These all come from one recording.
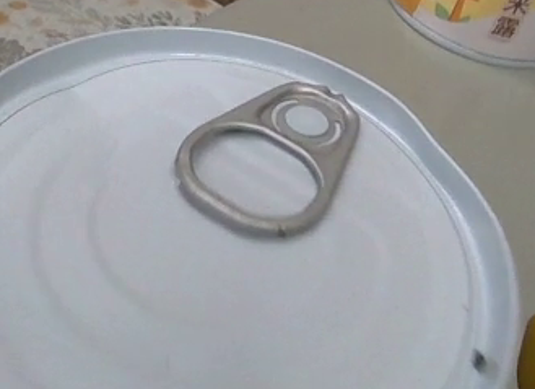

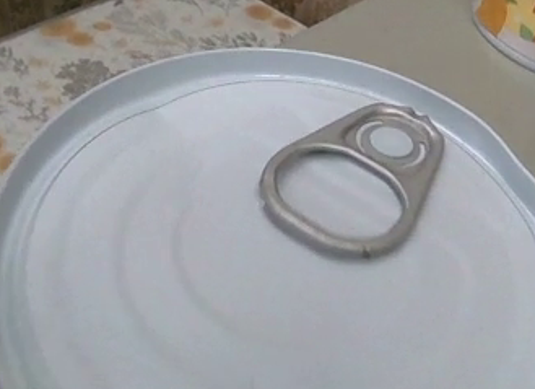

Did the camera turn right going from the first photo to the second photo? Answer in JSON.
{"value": "no"}
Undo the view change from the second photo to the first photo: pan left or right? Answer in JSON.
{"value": "left"}
